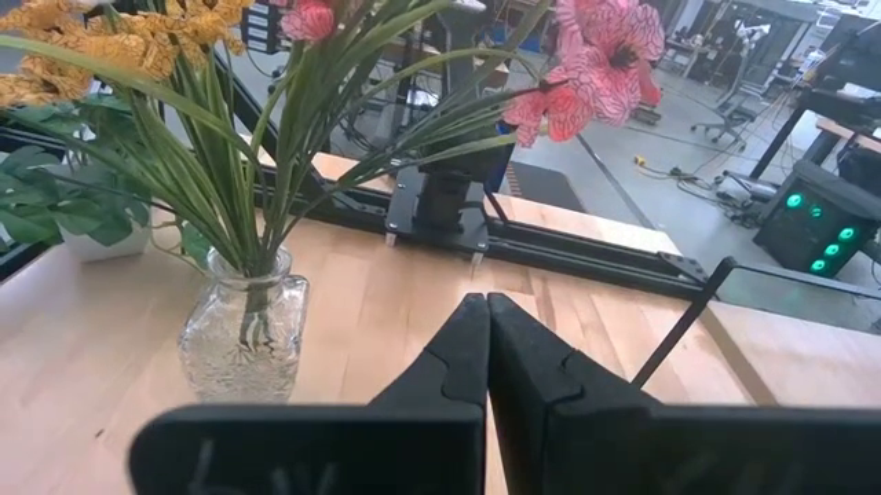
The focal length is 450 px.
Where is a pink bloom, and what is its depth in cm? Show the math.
Location: (307, 22)
Endpoints: (282, 20), (333, 20)
Apparent size = 333 - 282 = 51 px
Physical size: about 1.6 cm
Distance = focal length * physical size / apparent size = 450 * 1.6 / 51 = 14.1 cm
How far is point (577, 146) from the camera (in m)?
3.797
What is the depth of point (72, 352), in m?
0.318
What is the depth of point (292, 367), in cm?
26.0
